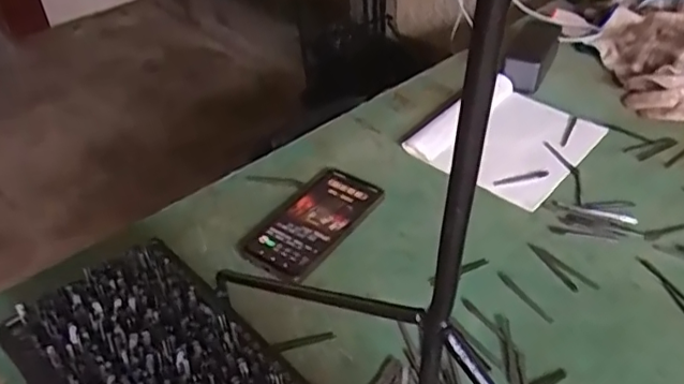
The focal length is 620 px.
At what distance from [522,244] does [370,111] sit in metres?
0.295

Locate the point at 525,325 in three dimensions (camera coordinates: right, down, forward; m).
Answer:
(0.165, 0.120, 0.553)

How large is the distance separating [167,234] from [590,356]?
424mm

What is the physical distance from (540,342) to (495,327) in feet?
0.134

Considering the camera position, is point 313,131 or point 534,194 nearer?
point 534,194

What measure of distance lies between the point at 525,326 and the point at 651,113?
415mm

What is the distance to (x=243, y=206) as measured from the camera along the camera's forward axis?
668mm

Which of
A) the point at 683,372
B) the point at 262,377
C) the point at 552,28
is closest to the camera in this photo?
the point at 262,377

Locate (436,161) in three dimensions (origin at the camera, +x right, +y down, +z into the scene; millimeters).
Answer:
(112, -36, 730)

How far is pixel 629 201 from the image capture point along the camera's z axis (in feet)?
2.214

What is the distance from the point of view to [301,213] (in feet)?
2.152

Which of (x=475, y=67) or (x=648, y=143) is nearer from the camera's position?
(x=475, y=67)

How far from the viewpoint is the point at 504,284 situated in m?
0.587

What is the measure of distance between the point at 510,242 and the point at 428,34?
92.6cm

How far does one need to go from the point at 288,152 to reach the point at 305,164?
3.0cm

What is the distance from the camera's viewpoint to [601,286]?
0.593 metres

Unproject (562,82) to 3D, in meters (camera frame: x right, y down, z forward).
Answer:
(0.310, -0.155, 0.869)

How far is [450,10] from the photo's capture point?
4.684 feet

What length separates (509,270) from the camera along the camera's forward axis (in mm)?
599

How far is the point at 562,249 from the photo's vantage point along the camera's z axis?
0.629 meters

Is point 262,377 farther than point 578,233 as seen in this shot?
No

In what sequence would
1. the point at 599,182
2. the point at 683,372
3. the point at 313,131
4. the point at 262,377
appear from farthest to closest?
the point at 313,131 → the point at 599,182 → the point at 683,372 → the point at 262,377

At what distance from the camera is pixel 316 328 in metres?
0.546
